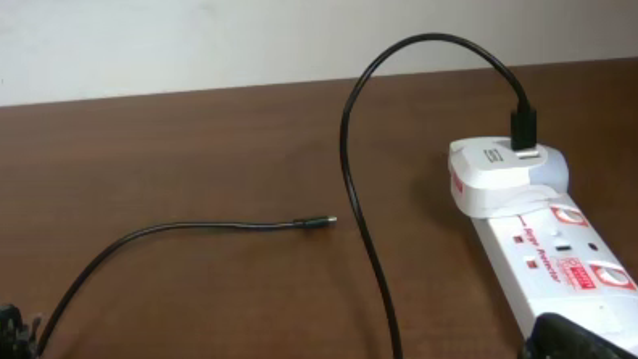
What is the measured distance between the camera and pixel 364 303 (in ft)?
1.075

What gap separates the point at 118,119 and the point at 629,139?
0.498m

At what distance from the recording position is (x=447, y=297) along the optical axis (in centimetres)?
32.9

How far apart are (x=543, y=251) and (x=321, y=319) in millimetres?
136

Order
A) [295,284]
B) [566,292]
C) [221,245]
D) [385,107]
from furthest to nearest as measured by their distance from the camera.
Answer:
1. [385,107]
2. [221,245]
3. [295,284]
4. [566,292]

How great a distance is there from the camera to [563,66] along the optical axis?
23.95 inches

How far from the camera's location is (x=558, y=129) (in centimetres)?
49.0

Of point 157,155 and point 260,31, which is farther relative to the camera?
point 260,31

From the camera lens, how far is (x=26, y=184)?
1.512 feet

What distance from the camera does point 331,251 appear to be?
0.368 metres

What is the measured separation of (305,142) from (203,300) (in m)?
0.205

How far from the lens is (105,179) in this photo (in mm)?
459

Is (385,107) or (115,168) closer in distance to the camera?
(115,168)

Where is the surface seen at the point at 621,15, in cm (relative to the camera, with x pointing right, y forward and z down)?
(33.2, 58.7, -18.2)

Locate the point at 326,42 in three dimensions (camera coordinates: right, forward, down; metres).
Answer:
(0.007, 0.591, -0.157)

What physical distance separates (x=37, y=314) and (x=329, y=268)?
19.1cm

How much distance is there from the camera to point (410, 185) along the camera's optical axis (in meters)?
0.428

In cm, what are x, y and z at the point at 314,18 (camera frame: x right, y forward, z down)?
(-0.5, 57.5, -18.0)

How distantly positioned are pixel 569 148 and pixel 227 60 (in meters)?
0.364

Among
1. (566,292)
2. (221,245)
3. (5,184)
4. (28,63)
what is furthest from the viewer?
(28,63)

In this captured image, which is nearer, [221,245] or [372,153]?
[221,245]

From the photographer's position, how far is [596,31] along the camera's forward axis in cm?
59.6

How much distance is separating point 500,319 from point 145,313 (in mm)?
213
